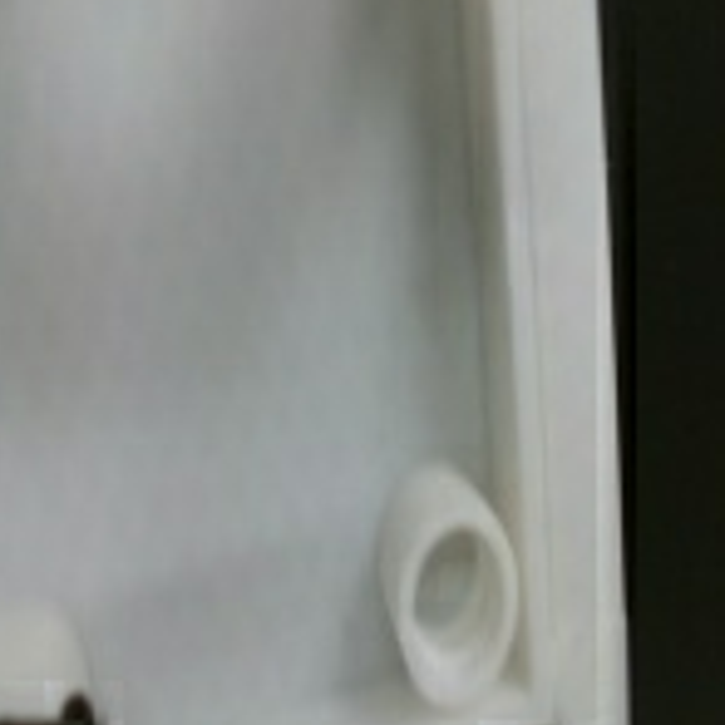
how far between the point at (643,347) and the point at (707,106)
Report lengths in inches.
Around 2 in.

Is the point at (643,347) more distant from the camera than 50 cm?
no

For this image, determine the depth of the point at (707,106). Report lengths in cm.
23 cm.

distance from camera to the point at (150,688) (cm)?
About 22 cm.

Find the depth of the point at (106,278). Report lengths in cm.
Roughly 20 cm from the viewpoint.

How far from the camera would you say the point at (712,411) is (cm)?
25 cm.

